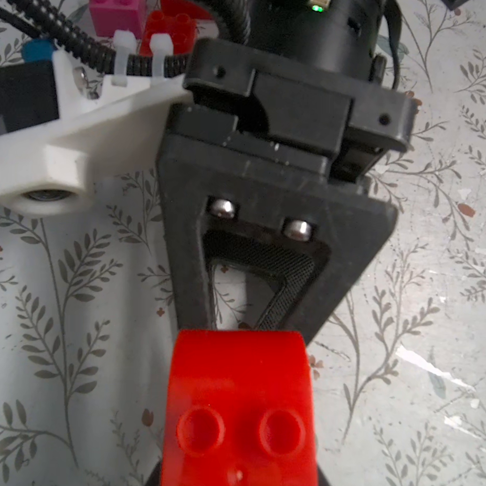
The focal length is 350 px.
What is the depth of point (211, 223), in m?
0.114
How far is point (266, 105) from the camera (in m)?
0.099
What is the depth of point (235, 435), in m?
0.072
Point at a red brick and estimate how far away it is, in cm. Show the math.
Location: (236, 452)
Endpoints: (163, 454), (316, 456)
Apparent size = √((316 − 163)² + (456 − 454)²) = 153 px
Actual size ≈ 3.1 cm
Distance = focal length × actual size / apparent size = 350 × 3.1 / 153 = 7.1 cm
